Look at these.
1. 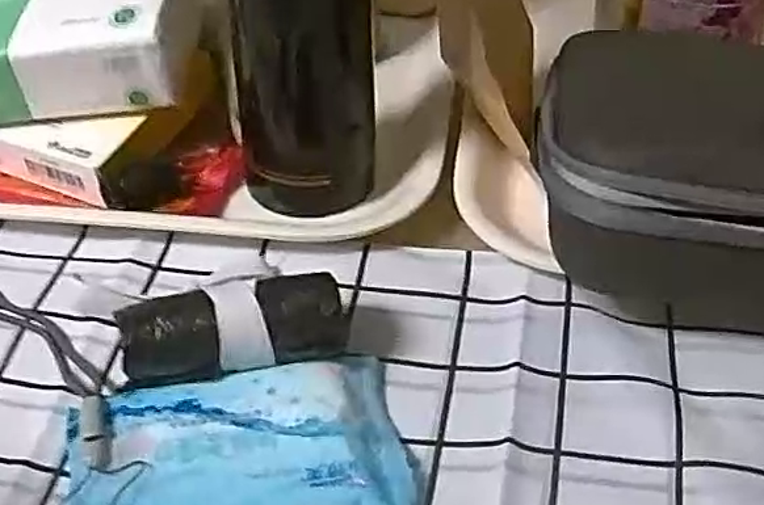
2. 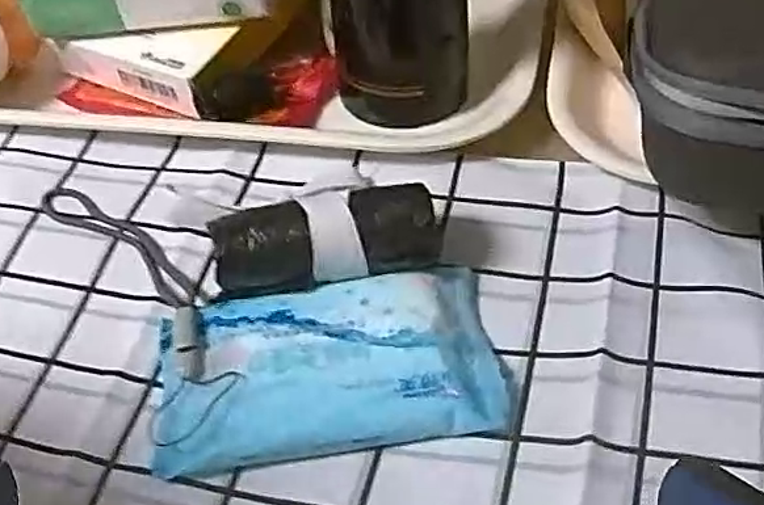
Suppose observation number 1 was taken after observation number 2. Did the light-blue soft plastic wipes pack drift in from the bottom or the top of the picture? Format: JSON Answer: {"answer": "the top"}
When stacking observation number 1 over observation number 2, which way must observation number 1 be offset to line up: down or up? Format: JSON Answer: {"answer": "up"}
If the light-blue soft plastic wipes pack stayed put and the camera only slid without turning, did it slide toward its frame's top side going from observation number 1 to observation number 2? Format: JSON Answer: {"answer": "no"}
